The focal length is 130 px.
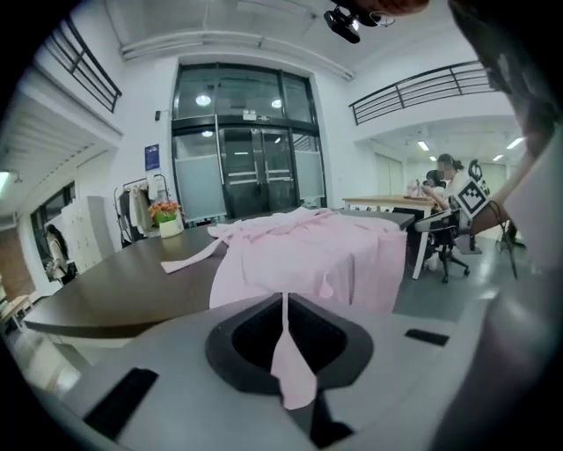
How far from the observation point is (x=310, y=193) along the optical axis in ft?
11.218

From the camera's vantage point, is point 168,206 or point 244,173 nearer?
point 168,206

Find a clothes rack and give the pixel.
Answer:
[136, 207]

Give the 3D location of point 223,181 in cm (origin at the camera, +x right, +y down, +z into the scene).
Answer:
(-119.8, -91.7, 241.2)

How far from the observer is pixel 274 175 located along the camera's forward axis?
288.7cm

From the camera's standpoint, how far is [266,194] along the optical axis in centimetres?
289.8

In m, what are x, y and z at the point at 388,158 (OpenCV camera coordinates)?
(4.469, -2.936, 4.461)

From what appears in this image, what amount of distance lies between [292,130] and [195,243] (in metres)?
3.491

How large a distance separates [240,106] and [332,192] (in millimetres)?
3078

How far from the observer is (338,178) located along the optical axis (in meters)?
3.296

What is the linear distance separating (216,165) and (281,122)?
176.3cm

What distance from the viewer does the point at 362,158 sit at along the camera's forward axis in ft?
11.847

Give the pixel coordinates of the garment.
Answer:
(308, 255)

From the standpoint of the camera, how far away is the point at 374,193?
13.502 feet

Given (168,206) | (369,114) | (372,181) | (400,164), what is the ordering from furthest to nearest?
(400,164)
(372,181)
(369,114)
(168,206)

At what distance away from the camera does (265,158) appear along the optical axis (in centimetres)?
273.1

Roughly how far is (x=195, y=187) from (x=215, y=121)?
4.557 feet

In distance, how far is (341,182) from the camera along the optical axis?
337.4 cm

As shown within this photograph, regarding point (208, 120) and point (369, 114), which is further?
point (369, 114)
